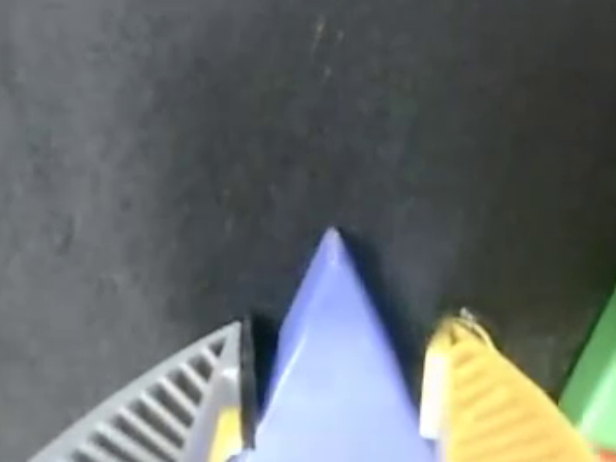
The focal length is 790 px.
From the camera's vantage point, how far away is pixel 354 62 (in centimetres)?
10.0

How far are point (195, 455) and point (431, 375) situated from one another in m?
0.04

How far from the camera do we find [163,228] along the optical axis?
0.11m

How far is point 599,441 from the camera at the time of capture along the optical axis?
0.12 m

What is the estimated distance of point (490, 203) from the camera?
11.1cm

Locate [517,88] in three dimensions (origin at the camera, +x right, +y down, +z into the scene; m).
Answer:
(0.027, -0.018, 0.103)

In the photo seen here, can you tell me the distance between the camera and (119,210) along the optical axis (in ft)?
0.35

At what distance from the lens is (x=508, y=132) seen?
0.347ft

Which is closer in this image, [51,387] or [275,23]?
[275,23]

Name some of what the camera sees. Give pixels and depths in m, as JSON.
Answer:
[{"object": "dark blue triangle", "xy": [340, 412], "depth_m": 0.119}]

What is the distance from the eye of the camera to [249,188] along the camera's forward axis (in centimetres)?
10.7

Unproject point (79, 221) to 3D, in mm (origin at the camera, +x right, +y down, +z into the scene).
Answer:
(-31, -1, 108)

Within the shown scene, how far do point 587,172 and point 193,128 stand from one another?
5.4 cm

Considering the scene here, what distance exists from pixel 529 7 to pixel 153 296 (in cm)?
6.4

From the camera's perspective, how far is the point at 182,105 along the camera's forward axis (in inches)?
3.97

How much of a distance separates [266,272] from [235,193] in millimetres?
13
